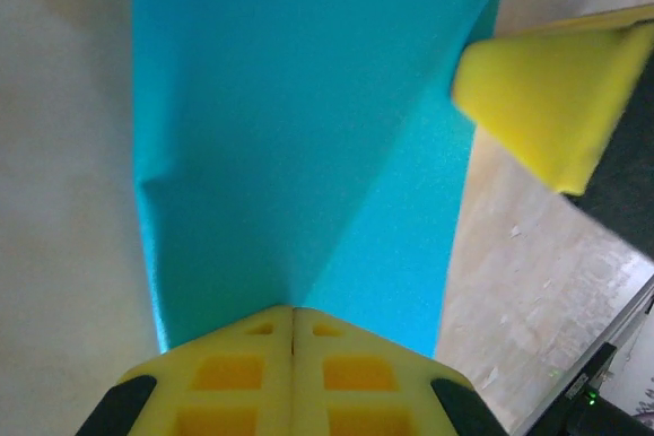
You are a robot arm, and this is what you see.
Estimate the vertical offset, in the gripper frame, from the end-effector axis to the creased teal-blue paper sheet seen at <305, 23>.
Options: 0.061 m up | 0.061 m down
0.061 m up
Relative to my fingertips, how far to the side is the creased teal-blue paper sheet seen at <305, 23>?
0.002 m right.
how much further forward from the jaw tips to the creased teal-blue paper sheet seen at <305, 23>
0.007 m.
